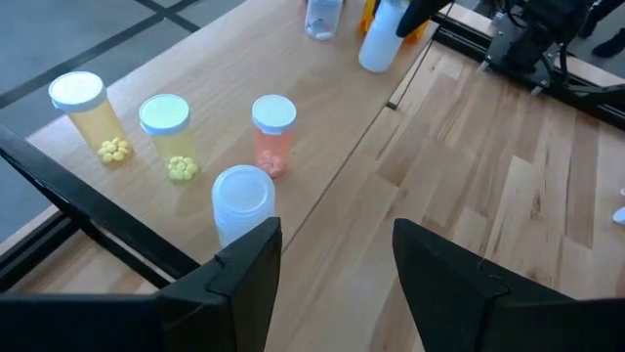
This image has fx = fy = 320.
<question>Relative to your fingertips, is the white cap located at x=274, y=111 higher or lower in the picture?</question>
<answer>higher</answer>
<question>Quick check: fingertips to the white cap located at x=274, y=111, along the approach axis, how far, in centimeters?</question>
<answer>9.4 centimeters</answer>
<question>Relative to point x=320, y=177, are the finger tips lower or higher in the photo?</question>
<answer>lower</answer>
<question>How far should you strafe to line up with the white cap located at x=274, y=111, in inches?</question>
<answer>1.3 inches to the left</answer>
